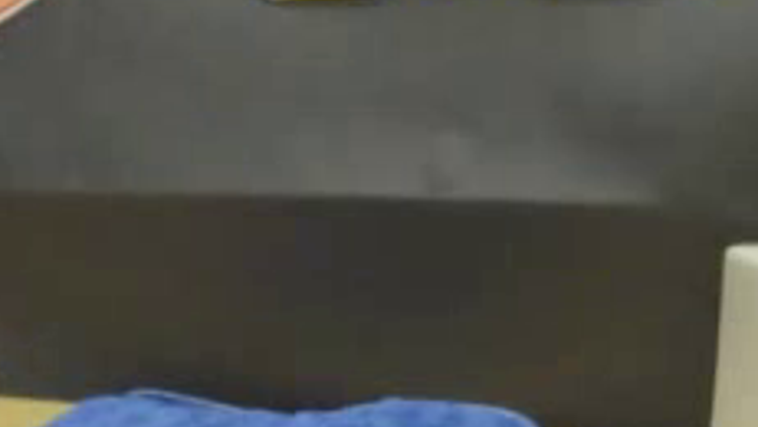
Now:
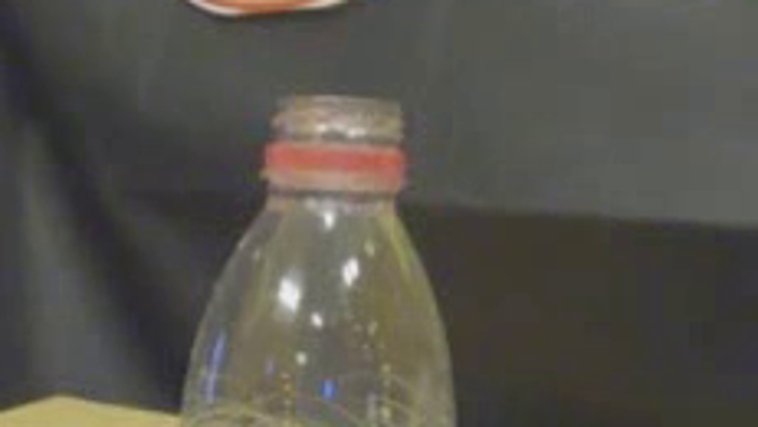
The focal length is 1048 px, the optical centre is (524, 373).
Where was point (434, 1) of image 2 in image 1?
[63, 23]
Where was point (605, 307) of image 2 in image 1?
[186, 270]
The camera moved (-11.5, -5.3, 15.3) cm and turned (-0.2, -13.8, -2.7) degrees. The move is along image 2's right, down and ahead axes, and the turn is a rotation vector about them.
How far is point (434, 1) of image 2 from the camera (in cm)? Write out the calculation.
Match in image 1: (63, 23)
Lens distortion: too large to triangulate
Estimated depth ≈ 70.0 cm
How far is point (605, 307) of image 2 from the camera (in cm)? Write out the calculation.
Match in image 1: (186, 270)
Lens distortion: too large to triangulate
Estimated depth ≈ 66.2 cm
